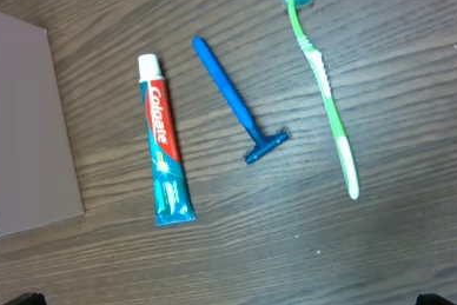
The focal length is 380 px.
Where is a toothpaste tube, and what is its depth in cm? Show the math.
Position in the image: (171, 190)
Edges: (148, 55), (176, 222)
Size in the image = sqrt((176 - 148)**2 + (222 - 55)**2) = 169 px
True size ~ 14.5 cm
Distance = focal length * true size / size in the image = 380 * 14.5 / 169 = 32.6 cm
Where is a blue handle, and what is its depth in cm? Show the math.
Position in the image: (205, 54)
Edges: (194, 37), (254, 131)
Size in the image = sqrt((254 - 194)**2 + (131 - 37)**2) = 112 px
True size ~ 9.4 cm
Distance = focal length * true size / size in the image = 380 * 9.4 / 112 = 31.9 cm
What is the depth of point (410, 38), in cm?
27.9
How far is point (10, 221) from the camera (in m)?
0.29
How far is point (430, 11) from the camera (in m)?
0.27
